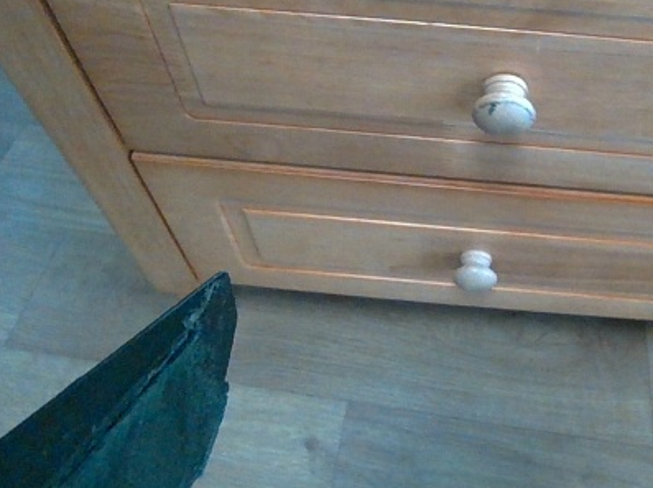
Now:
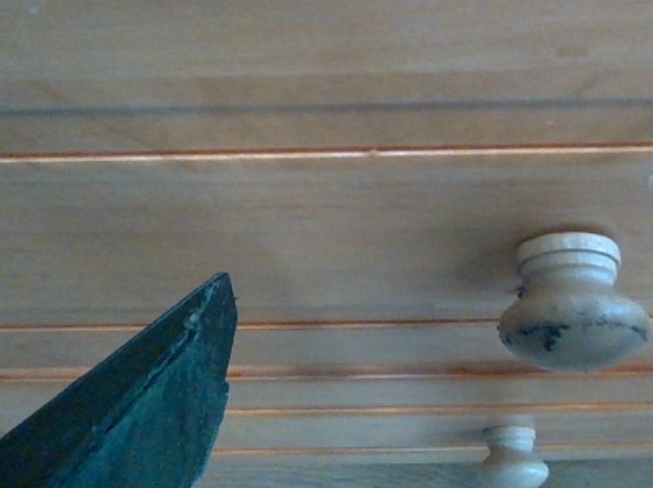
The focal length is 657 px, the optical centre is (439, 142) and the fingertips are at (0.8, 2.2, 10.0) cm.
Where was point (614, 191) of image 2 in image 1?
[523, 54]
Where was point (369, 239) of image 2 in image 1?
[421, 71]
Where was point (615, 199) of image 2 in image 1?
[524, 58]
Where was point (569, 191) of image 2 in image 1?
[503, 51]
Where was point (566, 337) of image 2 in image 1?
[498, 109]
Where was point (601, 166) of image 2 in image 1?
[516, 39]
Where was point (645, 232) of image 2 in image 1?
[538, 79]
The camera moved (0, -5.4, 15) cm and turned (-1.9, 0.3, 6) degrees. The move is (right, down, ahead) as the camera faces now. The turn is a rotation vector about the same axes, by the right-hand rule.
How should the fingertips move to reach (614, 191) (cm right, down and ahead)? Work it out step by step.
In image 1: (523, 54)
Lens distortion: small
With the camera's turn undone = (523, 54) rotated by (1.9, -0.3, -6) degrees = (509, 24)
Parallax in y = 24 - 191 = -167 px
Pixels from centre = 24 - 142 = -118 px
Depth = (focal length * move down - pixels from centre * move ahead) / parallax = (657 * (-5.4) - (-118) * 15) / (-167) = (-3547.8 - (-1770)) / (-167) = -1777.8 / (-167) = 10.6 cm
Right of the camera = (x - centre x) * depth / focal length = (614 - 439) * 10.6 / 657 = 2.8 cm
Down from the camera = (y - centre y) * depth / focal length = (191 - 142) * 10.6 / 657 = 0.8 cm
From the fingertips = (right, down, depth) - fingertips = (2.8, 0.8, 10.6) - (0.8, 2.2, 10.0) = (2.0, -1.4, 0.6) cm
Is that point where the fingertips would close? maybe
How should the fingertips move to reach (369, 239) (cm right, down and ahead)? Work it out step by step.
In image 1: (421, 71)
Lens distortion: small
With the camera's turn undone = (421, 71) rotated by (1.9, -0.3, -6) degrees = (409, 51)
Parallax in y = 51 - 239 = -188 px
Pixels from centre = 51 - 142 = -91 px
Depth = (focal length * move down - pixels from centre * move ahead) / parallax = (657 * (-5.4) - (-91) * 15) / (-188) = (-3547.8 - (-1365)) / (-188) = -2182.8 / (-188) = 11.6 cm
Right of the camera = (x - centre x) * depth / focal length = (369 - 439) * 11.6 / 657 = -1.2 cm
Down from the camera = (y - centre y) * depth / focal length = (239 - 142) * 11.6 / 657 = 1.7 cm
From the fingertips = (right, down, depth) - fingertips = (-1.2, 1.7, 11.6) - (0.8, 2.2, 10.0) = (-2.0, -0.5, 1.6) cm
Is that point where the fingertips would close? no
